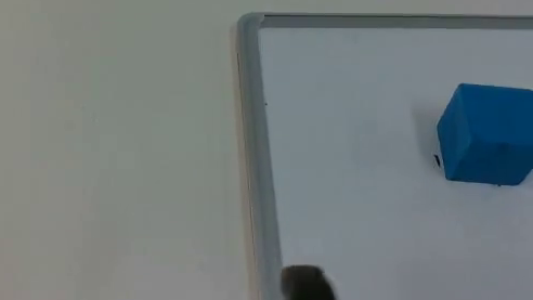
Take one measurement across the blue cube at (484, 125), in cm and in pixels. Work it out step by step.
True size ≈ 6.6 cm
Edges: (484, 86), (484, 182)
Apparent size = 182 − 86 = 96 px
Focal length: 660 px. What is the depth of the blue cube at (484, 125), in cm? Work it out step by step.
Depth = focal length × true size / apparent size = 660 × 6.6 / 96 = 45.4 cm
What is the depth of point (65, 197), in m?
0.45
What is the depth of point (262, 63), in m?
0.53
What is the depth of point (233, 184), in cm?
45.8
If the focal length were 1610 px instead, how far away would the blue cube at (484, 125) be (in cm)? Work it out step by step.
Depth = focal length × true size / apparent size = 1610 × 6.6 / 96 = 110.7 cm
